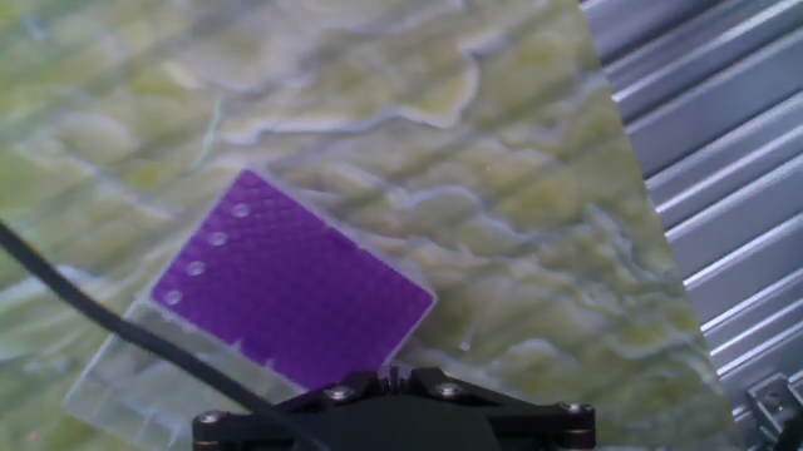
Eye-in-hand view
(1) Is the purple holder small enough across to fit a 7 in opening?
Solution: Yes
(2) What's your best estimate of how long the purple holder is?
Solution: Roughly 4.7 in.
